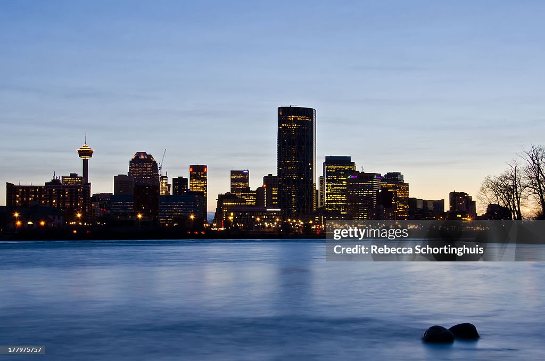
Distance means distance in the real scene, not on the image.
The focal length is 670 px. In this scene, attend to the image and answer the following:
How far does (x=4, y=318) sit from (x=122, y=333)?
7937mm

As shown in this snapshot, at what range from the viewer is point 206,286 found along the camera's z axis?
162 feet

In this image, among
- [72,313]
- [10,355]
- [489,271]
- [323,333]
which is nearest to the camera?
[10,355]

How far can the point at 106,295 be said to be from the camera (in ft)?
140

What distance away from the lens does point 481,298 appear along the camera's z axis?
132 ft

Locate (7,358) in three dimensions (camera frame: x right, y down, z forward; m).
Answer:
(-8.77, 5.87, 22.16)

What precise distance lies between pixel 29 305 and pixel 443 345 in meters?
24.3

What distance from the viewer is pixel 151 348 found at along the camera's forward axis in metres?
24.8

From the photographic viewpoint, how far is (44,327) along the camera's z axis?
29734 millimetres

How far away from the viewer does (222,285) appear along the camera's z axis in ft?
165

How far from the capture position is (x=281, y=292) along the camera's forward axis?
44.8 meters

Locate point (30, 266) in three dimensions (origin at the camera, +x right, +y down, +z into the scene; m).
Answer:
(-26.67, 9.48, 73.88)

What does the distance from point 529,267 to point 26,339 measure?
172 ft

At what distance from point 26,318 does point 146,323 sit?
21.4 ft

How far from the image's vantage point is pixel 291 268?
70.3 meters

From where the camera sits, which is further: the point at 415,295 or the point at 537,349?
the point at 415,295

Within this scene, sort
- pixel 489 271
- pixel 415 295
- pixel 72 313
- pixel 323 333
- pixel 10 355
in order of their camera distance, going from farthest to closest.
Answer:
pixel 489 271 → pixel 415 295 → pixel 72 313 → pixel 323 333 → pixel 10 355

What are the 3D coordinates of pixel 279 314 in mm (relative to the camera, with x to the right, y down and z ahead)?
(363, 6795, 33875)

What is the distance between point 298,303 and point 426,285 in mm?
13549

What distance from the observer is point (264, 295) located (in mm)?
42812

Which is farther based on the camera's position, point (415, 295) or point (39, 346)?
point (415, 295)

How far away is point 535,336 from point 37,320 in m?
22.3
